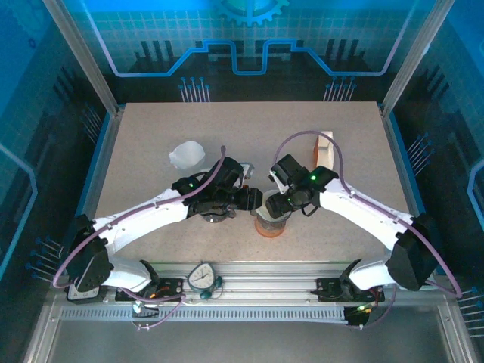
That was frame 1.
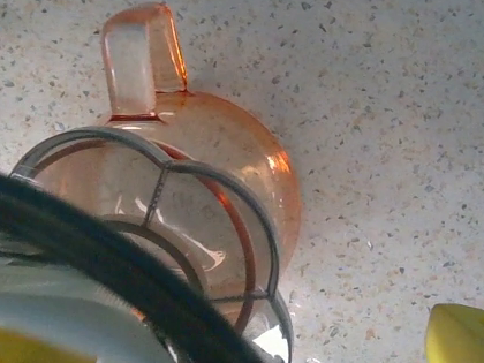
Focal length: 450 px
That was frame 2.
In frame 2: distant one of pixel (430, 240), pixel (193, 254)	Pixel (430, 240)
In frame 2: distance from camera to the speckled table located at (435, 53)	191 millimeters
